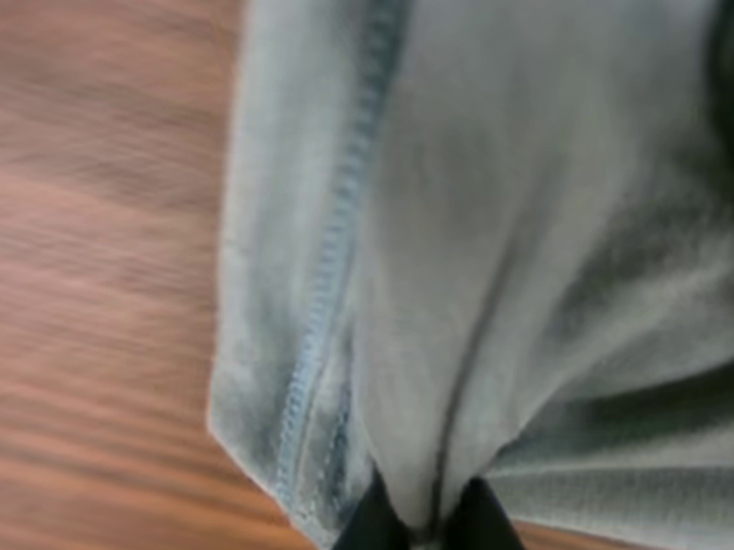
[request] Who's farther from the camera here, the spot at pixel x=116, y=11 or the spot at pixel x=197, y=394?
[reply] The spot at pixel x=197, y=394 sits farther back.
[request] Between the spot at pixel x=142, y=102 and the spot at pixel x=691, y=484, how far is it, in cm?
[reply] It comes to 10.2 cm.
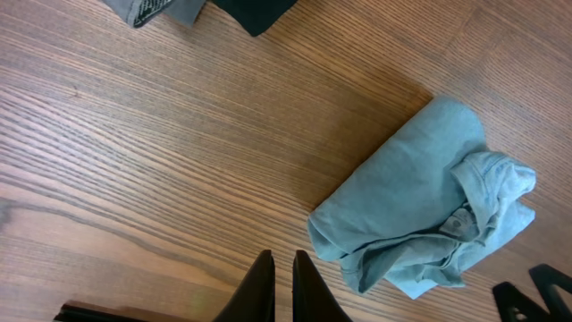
[request] Who's farther from the camera here, the spot at pixel x=535, y=105 or the spot at pixel x=300, y=18?
[reply] The spot at pixel x=535, y=105 sits farther back.
[request] Between the spot at pixel x=532, y=158 and the spot at pixel x=291, y=171, how far is it, in cm?
[reply] It comes to 25.4 cm.
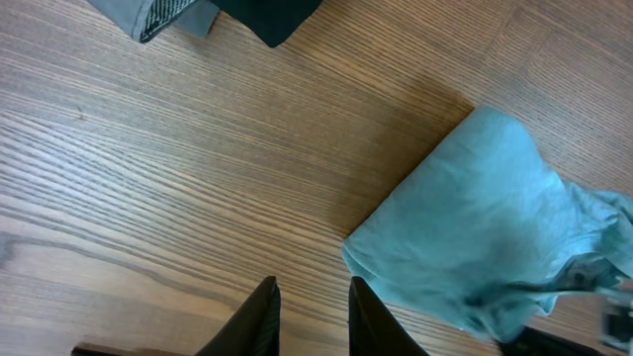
[request] Who's farther from the camera here, the spot at pixel x=137, y=101 or the spot at pixel x=258, y=248?
[reply] The spot at pixel x=258, y=248 sits farther back.
[request] Between the spot at pixel x=137, y=101 and the spot at pixel x=110, y=120, how far is it, in cm?
[reply] It comes to 2.6 cm.
